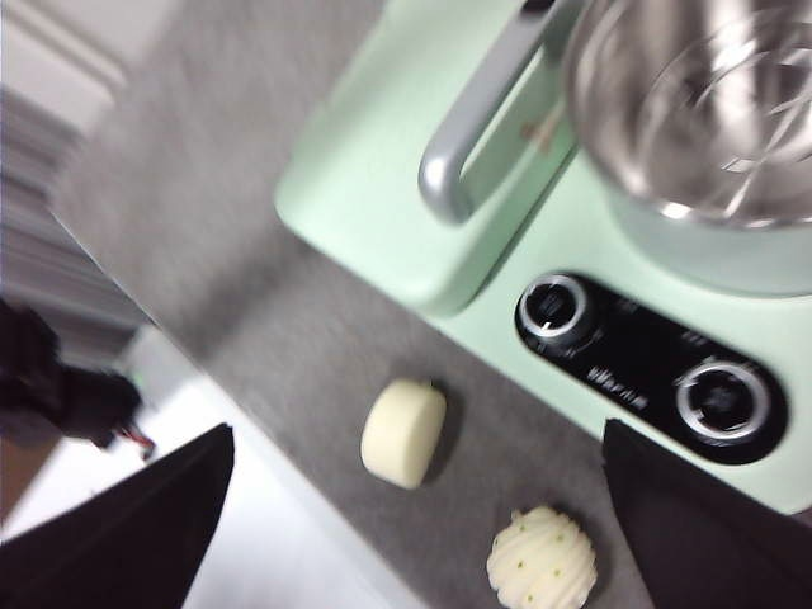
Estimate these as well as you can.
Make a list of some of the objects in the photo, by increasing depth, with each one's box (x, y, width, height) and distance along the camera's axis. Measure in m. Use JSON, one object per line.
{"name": "mint green electric cooker", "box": [277, 0, 535, 513], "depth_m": 0.290}
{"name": "white spiral ball", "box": [487, 506, 109, 103], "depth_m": 0.299}
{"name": "cream cylindrical block", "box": [360, 379, 87, 111], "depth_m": 0.342}

